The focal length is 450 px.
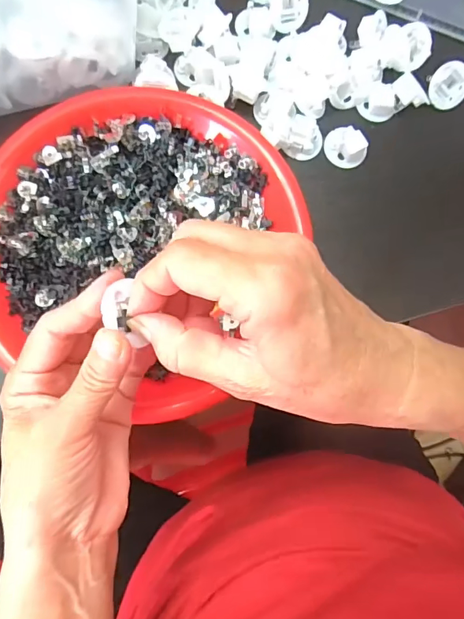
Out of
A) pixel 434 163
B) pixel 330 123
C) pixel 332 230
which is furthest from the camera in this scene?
pixel 332 230

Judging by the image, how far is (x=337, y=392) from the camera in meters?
0.186

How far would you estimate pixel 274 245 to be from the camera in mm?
182

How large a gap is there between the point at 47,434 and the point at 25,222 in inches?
6.74

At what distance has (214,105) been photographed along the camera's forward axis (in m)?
0.334

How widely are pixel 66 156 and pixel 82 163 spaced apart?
0.043 feet

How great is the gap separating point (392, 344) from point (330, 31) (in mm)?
282

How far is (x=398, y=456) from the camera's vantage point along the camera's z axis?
51.1 cm

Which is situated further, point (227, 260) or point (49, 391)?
point (49, 391)

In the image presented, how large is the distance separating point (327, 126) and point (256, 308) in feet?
0.817

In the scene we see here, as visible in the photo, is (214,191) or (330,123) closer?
(214,191)

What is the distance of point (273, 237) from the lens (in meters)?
0.187

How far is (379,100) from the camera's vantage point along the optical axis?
0.357 metres

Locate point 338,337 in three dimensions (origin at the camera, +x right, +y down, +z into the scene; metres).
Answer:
(0.043, 0.011, 0.181)

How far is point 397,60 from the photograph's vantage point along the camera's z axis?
36.1 centimetres

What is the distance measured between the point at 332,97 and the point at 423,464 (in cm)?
39.1

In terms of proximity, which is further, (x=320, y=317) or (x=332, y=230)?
(x=332, y=230)

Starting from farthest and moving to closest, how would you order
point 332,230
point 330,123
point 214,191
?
1. point 332,230
2. point 330,123
3. point 214,191

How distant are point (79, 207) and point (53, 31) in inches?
4.37

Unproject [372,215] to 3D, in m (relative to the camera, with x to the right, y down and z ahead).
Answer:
(0.162, -0.107, 0.518)

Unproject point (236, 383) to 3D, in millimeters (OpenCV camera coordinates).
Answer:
(2, 32, 193)

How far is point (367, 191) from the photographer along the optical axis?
51.3 centimetres

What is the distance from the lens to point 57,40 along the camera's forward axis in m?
0.296
